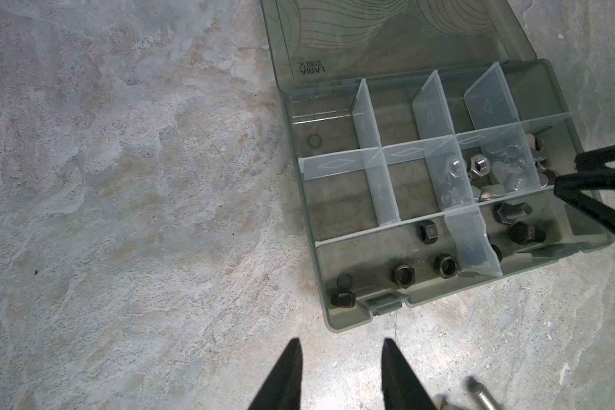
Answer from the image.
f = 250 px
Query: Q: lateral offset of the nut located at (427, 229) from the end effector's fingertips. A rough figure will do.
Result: Right 9 centimeters.
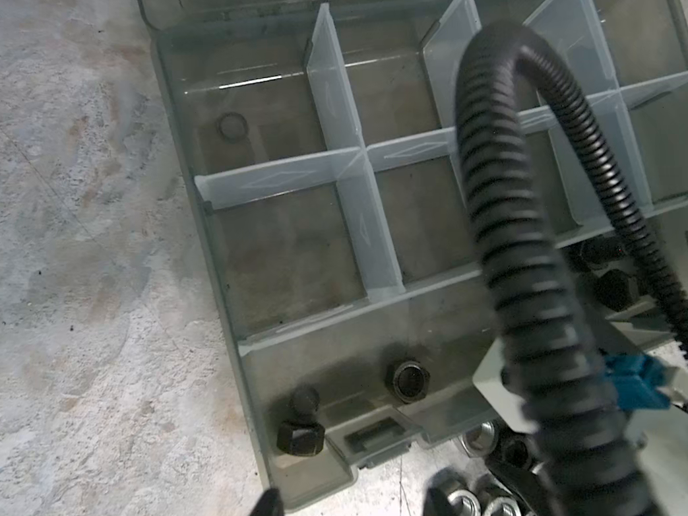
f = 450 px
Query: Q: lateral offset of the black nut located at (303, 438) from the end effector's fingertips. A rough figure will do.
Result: Left 2 centimeters.
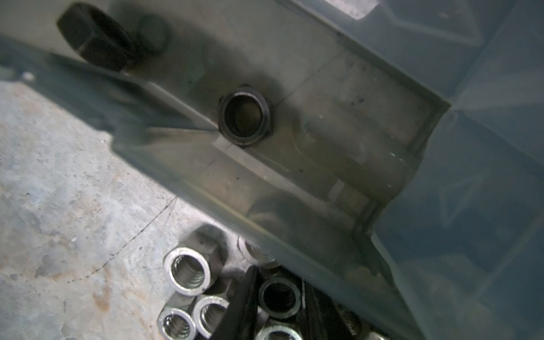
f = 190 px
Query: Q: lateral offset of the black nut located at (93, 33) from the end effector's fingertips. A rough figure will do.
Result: Left 6 centimeters.
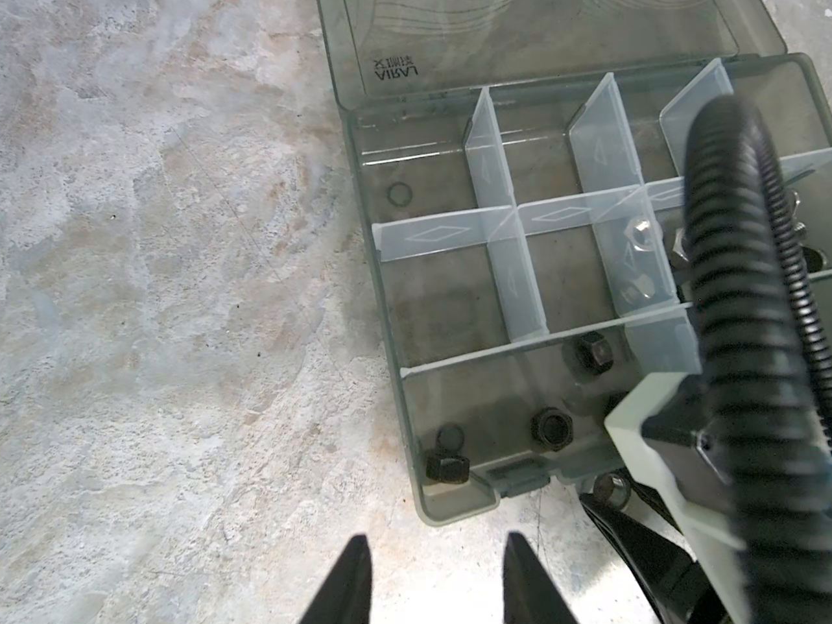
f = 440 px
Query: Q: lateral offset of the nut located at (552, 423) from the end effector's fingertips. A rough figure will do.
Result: Right 7 centimeters.
